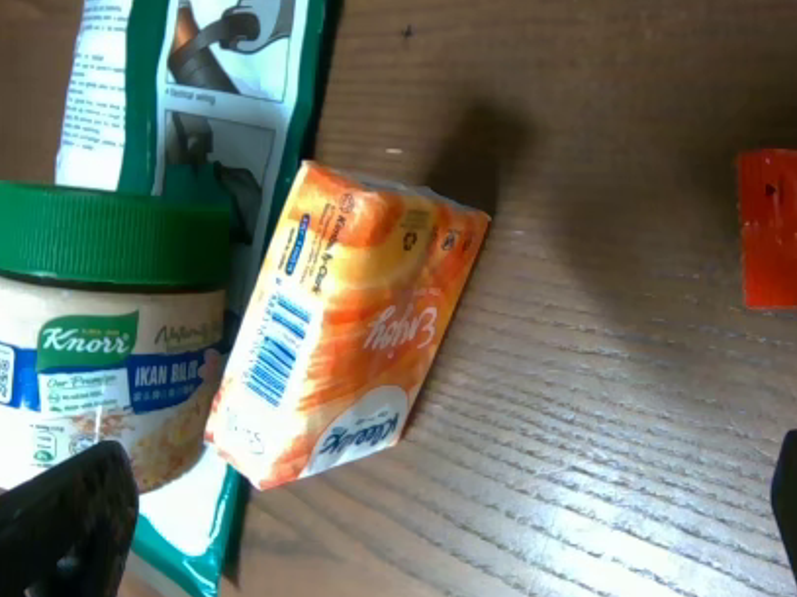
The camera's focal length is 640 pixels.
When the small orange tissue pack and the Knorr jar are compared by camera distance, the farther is the Knorr jar.
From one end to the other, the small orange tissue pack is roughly 7.5 centimeters.
